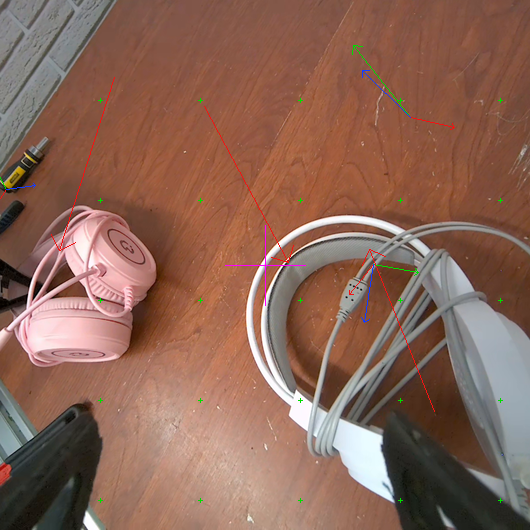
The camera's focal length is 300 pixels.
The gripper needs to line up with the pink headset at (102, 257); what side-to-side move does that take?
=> Left by 13.3 cm.
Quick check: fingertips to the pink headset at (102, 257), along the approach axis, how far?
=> 20.9 cm.
